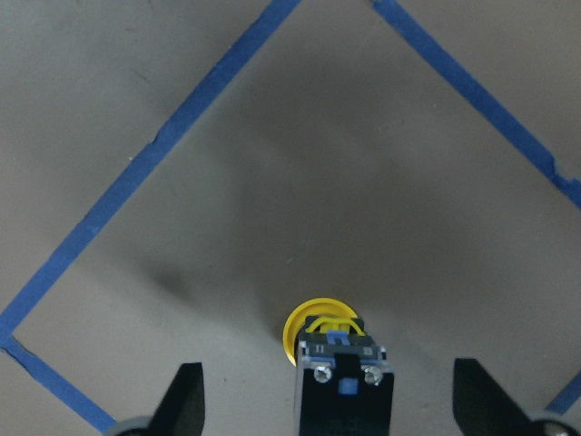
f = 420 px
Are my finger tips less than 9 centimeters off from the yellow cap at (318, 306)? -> yes
